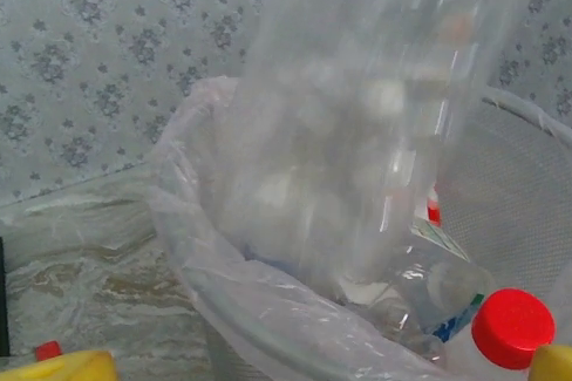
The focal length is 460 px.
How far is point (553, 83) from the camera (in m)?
0.749
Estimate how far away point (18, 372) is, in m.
0.080
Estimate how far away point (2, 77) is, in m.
0.522
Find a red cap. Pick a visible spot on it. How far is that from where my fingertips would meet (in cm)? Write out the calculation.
Where the fingertips would meet: pixel (320, 374), depth ~ 9.3 cm
Red cap: pixel (513, 327), depth ~ 18.6 cm
Forward = object depth - fingertip depth = 18.6 - 9.3 = 9.3 cm
Right of the fingertips ~ 8.0 cm
Down from the fingertips ~ 1.6 cm
Total distance = sqrt(forward**2 + right**2 + down**2) = sqrt(9.3**2 + 8.0**2 + 1.6**2) = 12.4 cm
